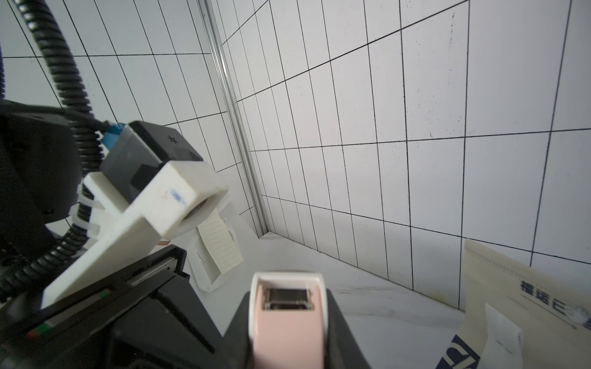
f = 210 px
Q: What's the range from the camera to point <320, 226>?
A: I'd estimate 23.4 inches.
Q: I'm trying to figure out if point <365, 291> or point <268, 333> is closer to the camera. Which?
A: Looks like point <268, 333>.
Q: Answer this for the image: point <431, 351> closer to the camera than point <249, 187>?
A: Yes.
Q: Now determine: point <454, 358> or point <114, 170>, which is farther from the camera?
A: The farther one is point <454, 358>.
Q: How long would a straight line from point <431, 351> to point <320, 226> be?
A: That's roughly 12.9 inches.
